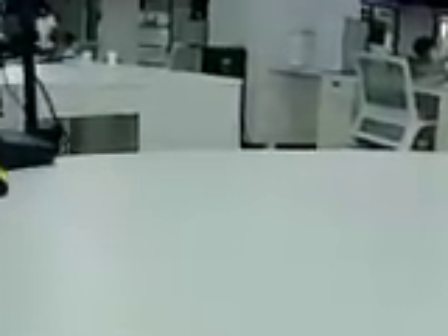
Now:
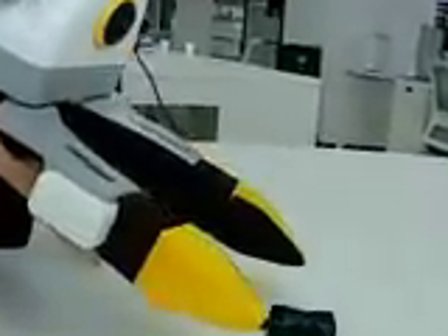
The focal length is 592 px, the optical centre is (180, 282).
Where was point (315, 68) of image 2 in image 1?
[240, 69]
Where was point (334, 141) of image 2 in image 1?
[264, 141]
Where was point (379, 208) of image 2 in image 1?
[273, 215]
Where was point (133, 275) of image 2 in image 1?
moved
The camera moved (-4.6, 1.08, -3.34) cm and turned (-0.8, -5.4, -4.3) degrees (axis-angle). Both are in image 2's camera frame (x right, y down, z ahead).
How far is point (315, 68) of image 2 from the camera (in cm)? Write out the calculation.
In image 1: (240, 69)
Lens distortion: too large to triangulate
Depth ≈ 466.0 cm
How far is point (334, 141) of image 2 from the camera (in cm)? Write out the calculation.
In image 1: (264, 141)
Lens distortion: too large to triangulate
Depth ≈ 459.2 cm
